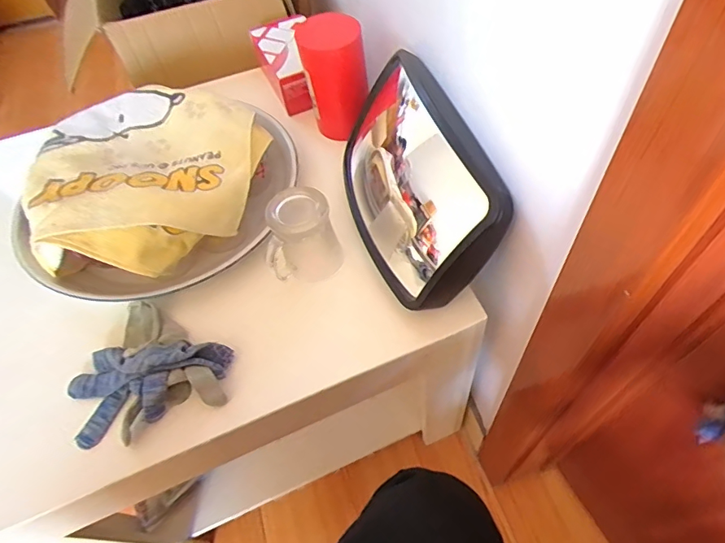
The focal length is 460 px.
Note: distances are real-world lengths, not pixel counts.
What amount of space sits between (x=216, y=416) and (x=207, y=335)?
10.1 cm

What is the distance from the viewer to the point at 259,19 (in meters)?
0.916

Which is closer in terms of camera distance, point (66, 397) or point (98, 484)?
point (98, 484)

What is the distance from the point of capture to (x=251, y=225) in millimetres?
638

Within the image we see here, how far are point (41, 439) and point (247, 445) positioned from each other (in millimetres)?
197

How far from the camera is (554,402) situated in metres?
0.438

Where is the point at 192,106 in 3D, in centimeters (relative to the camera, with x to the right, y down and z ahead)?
(-21.7, -21.5, 62.6)

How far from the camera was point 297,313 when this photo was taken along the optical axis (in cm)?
54.4

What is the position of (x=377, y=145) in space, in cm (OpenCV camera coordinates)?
(2.0, -15.8, 57.8)

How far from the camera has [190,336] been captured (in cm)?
53.2

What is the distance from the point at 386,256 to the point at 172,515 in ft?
1.909

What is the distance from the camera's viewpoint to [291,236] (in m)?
0.496

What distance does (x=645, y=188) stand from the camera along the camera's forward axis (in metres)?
0.220

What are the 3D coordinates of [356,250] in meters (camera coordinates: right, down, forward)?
(-0.005, -0.025, 0.559)

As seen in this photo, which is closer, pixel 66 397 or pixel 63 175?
pixel 66 397

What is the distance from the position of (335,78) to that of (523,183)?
427mm

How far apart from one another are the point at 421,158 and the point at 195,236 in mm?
284

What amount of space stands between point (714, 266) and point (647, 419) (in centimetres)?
31.6

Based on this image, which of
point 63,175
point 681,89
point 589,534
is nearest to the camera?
point 681,89

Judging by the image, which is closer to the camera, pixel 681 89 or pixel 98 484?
pixel 681 89

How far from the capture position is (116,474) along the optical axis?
0.458m

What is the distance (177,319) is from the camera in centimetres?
54.3

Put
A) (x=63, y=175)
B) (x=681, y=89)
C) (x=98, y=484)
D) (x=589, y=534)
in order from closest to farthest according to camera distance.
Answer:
(x=681, y=89), (x=98, y=484), (x=63, y=175), (x=589, y=534)
